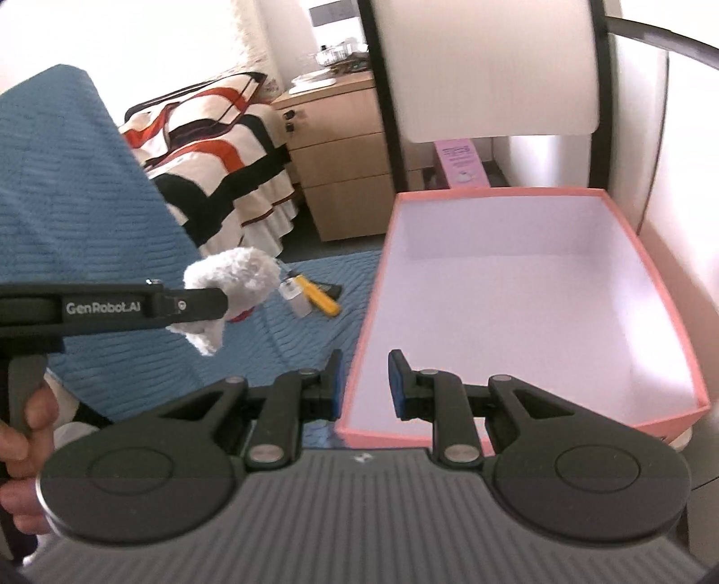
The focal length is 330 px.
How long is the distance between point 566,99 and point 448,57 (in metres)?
0.162

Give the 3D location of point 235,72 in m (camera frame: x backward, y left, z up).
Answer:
(-1.040, 0.498, 0.820)

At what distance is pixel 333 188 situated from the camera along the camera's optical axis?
1.075 metres

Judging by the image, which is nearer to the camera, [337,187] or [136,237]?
[136,237]

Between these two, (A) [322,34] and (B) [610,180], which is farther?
(A) [322,34]

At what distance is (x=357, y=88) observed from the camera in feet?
2.717

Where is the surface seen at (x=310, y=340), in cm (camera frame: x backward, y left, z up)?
(-46.3, 7.5, -8.2)

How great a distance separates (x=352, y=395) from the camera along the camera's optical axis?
0.258m

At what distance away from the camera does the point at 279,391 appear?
0.082 m

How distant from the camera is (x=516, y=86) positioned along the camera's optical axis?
32.6 centimetres

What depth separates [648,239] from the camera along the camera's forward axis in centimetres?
34.2

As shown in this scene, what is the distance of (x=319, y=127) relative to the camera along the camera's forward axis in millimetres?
922

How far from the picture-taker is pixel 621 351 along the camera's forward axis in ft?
1.024

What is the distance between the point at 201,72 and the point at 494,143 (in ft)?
4.205

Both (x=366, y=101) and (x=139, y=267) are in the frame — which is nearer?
(x=139, y=267)

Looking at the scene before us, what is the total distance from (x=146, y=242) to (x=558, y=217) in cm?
64.6

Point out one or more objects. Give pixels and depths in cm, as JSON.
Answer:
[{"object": "box", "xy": [494, 192], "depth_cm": 40.9}]

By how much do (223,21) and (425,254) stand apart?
121.0 centimetres
